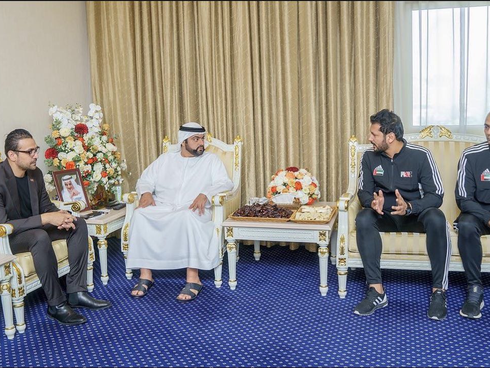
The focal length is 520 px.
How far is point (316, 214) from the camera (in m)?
3.771
